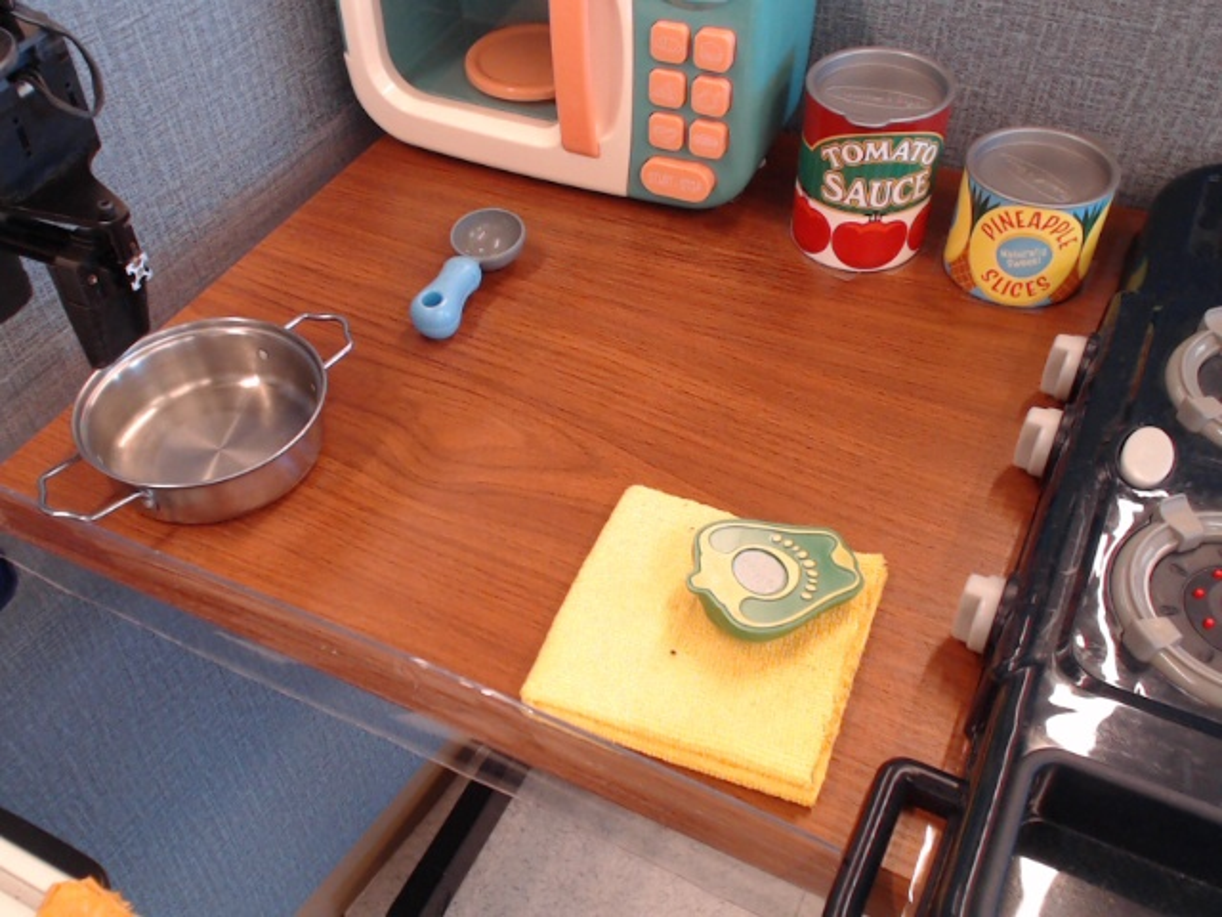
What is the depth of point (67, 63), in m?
0.392
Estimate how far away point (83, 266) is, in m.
0.390
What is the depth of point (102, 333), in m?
0.412
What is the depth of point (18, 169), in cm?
38.6
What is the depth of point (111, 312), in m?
0.422
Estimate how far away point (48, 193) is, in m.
0.393
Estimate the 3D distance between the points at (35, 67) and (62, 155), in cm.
3.1
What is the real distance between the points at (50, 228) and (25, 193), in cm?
2.0
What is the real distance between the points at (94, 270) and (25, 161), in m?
0.041
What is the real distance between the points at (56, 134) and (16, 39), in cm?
3.2
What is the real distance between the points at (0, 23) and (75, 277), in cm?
8.4
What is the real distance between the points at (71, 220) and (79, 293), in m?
0.026
